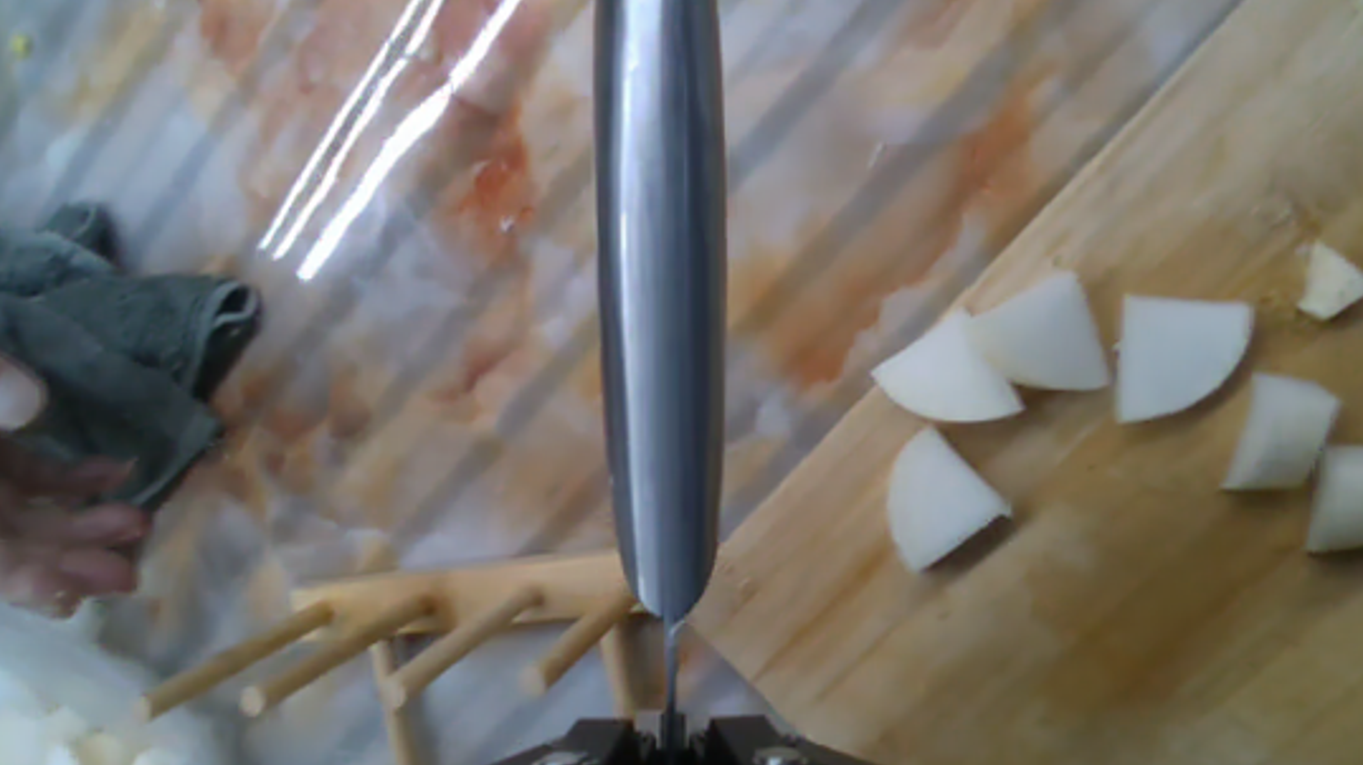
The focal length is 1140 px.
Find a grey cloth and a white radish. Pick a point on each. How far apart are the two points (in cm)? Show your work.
Grey cloth: at (130, 343), depth ≈ 43.5 cm
White radish: at (1186, 338), depth ≈ 32.1 cm
Offset across the image ≈ 35.1 cm
Depth offset = 43.5 - 32.1 = 11.4 cm
Straight-line distance = sqrt(offset across the image^2 + depth offset^2) = sqrt(35.1^2 + 11.4^2) = 36.9 cm
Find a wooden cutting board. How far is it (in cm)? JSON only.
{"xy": [1159, 667], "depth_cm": 34.3}
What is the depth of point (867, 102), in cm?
36.1
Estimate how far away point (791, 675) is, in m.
0.38
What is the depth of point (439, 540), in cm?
43.2
